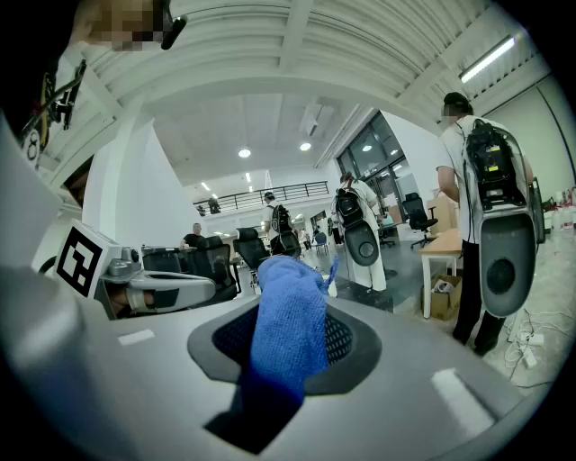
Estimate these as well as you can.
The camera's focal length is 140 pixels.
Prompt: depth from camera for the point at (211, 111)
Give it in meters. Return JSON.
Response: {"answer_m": 3.53}

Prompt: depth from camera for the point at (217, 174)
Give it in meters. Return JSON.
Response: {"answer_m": 6.33}

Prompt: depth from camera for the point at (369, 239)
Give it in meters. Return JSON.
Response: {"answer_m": 1.23}

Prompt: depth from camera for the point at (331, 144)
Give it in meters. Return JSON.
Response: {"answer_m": 5.53}

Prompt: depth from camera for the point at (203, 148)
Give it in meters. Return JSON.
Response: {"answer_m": 4.84}

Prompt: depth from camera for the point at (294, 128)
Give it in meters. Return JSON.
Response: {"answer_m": 5.05}

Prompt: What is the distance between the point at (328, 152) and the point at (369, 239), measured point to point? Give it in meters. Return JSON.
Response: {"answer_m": 6.43}

